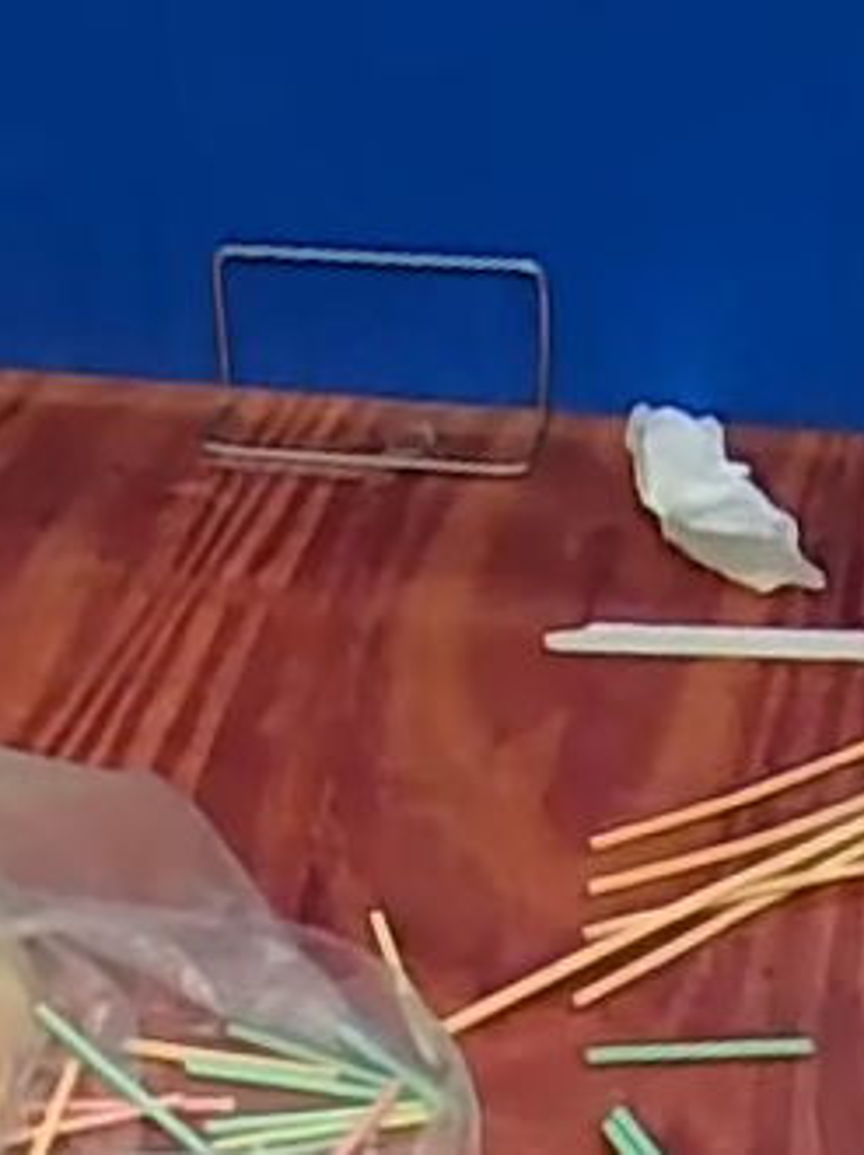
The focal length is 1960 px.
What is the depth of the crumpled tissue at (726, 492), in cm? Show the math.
Opposite edges: (634, 406), (777, 590)
Actual span ≈ 9.3 cm
Apparent span = √((777 - 634)² + (590 - 406)²) = 233 px
Distance = focal length × actual span / apparent span = 1960 × 9.3 / 233 = 78.2 cm
